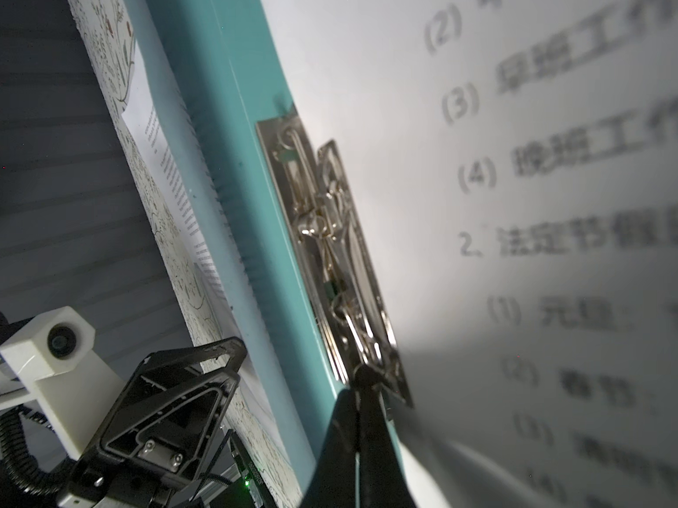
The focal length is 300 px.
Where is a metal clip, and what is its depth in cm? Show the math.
Location: (309, 177)
Edge pixels: (288, 113), (366, 364)
Apparent size = √((366 − 288)² + (364 − 113)²) = 263 px
Real size ≈ 6.9 cm
Depth = focal length × real size / apparent size = 300 × 6.9 / 263 = 7.9 cm
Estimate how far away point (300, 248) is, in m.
0.09
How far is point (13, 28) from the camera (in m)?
0.44
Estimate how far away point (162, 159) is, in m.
0.26
